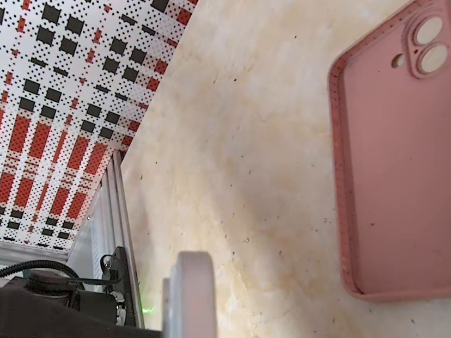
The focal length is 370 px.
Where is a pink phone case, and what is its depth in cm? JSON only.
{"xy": [421, 237], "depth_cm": 18.3}
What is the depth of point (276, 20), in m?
0.33
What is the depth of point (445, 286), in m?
0.17
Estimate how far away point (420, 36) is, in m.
0.21
